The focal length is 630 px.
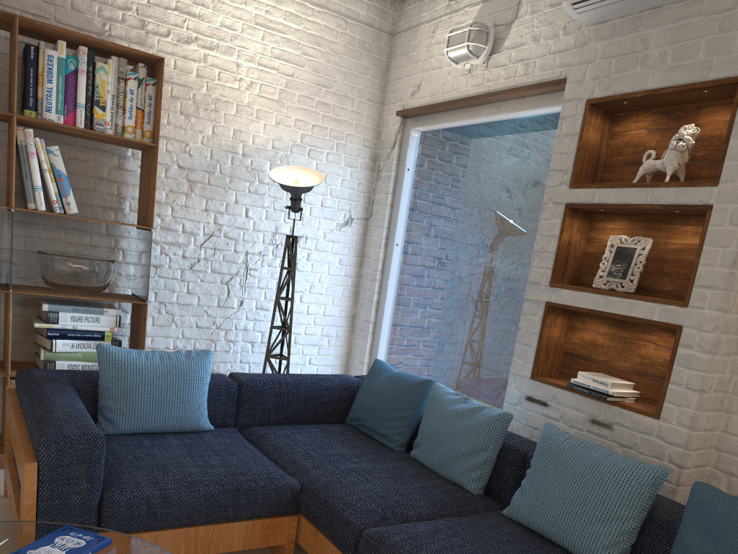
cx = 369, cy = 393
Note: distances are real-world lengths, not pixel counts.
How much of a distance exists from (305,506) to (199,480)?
1.44ft

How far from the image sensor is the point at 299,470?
109 inches

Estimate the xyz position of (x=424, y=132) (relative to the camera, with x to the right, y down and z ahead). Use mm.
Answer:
(363, -1723, 4137)

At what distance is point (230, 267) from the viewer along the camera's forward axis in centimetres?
408

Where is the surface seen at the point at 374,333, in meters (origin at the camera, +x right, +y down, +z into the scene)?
(0.04, -0.43, 4.51)

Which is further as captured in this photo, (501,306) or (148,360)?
(501,306)

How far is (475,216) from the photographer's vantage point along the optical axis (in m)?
3.72

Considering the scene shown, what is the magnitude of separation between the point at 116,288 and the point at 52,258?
53 cm

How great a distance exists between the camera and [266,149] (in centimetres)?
401

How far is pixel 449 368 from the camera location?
391cm

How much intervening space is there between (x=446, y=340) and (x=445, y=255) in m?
0.53

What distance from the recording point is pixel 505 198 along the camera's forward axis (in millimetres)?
3516

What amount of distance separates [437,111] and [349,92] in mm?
691

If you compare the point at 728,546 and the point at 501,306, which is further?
the point at 501,306

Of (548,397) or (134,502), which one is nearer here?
(134,502)

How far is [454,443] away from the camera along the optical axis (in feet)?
9.24

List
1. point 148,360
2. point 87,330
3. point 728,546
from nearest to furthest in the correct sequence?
1. point 728,546
2. point 148,360
3. point 87,330

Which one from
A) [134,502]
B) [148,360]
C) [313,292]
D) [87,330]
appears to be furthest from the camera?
[313,292]

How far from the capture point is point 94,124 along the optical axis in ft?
10.4

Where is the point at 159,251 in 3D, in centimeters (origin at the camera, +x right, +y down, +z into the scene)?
(-127, -87, 382)

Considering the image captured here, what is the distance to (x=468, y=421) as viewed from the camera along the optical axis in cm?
281

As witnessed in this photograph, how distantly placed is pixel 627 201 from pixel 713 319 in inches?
24.6

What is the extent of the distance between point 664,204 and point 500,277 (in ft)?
3.88
